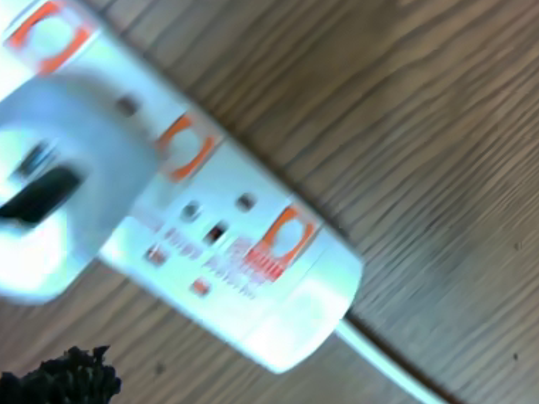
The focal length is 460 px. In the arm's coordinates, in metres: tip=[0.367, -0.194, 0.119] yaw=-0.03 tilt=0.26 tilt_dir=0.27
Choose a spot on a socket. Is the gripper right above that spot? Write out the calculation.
Socket: at (226, 245)
Going straight down, the gripper lands at: (275, 213)
Error right in the image ≈ -0.020 m
Error up in the image ≈ -0.011 m
Image right, in the arm's axes = (cos(yaw), sin(yaw)) = (cos(-0.03), sin(-0.03)) = (1.000, -0.030)
Image up, in the arm's axes = (-sin(yaw), cos(yaw)) = (0.030, 1.000)
Move = error right × image right + error up × image up = -0.020 × (1.000, -0.030) + (-0.011) × (0.030, 1.000) = (-0.020, -0.010) m
New position = tip + move = (0.367, -0.194) + (-0.020, -0.010) = (0.347, -0.204) m
Distance to move = √((-0.020)² + (-0.010)²) = 0.022 m
Lined up (within 0.02 m)? 0.022 ≥ 0.02, so no
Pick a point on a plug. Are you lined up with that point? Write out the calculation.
Plug: at (27, 199)
Going straight down, the gripper lands at: (275, 213)
Error right in the image ≈ -0.072 m
Error up in the image ≈ 0.025 m
Image right, in the arm's axes = (cos(yaw), sin(yaw)) = (cos(-0.03), sin(-0.03)) = (1.000, -0.030)
Image up, in the arm's axes = (-sin(yaw), cos(yaw)) = (0.030, 1.000)
Move = error right × image right + error up × image up = -0.072 × (1.000, -0.030) + 0.025 × (0.030, 1.000) = (-0.071, 0.027) m
New position = tip + move = (0.367, -0.194) + (-0.071, 0.027) = (0.296, -0.167) m
Distance to move = √((-0.071)² + 0.027²) = 0.076 m
Lined up (within 0.02 m)? 0.076 ≥ 0.02, so no
